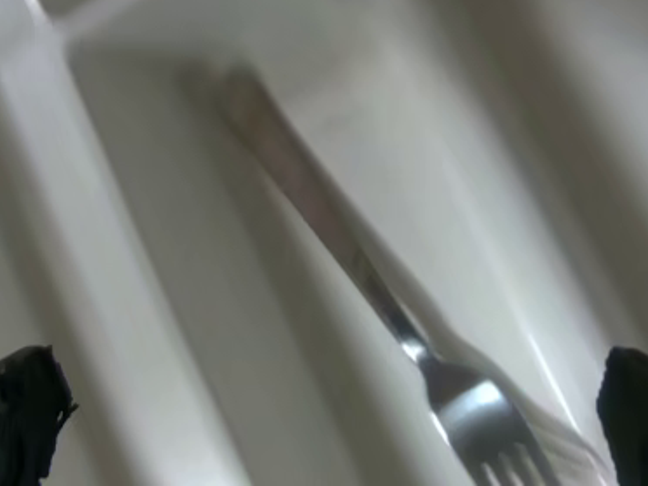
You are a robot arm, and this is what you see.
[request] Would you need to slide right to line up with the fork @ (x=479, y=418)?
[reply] yes
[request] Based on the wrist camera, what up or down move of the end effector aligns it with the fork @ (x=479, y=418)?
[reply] down by 79 mm
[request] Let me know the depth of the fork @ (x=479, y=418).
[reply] 183 mm
